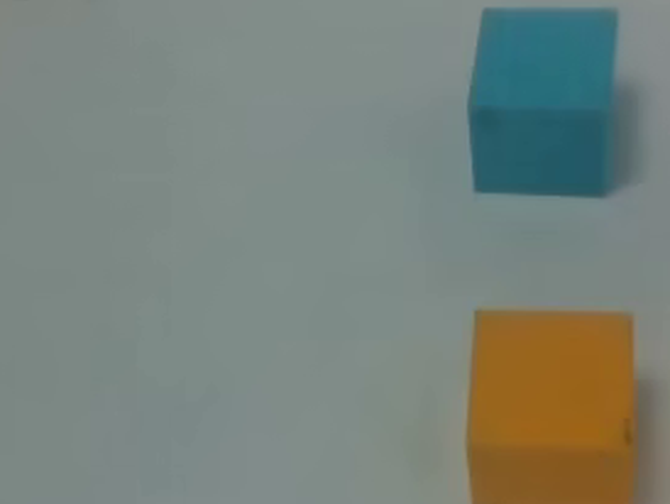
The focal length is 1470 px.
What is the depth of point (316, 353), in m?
0.41
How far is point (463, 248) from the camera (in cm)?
42.5
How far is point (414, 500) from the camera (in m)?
0.38
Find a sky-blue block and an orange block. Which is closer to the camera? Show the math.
Sky-blue block: at (544, 99), depth ~ 40.7 cm
Orange block: at (553, 414), depth ~ 35.2 cm
Depths: 35.2 < 40.7
Closer to the camera: orange block
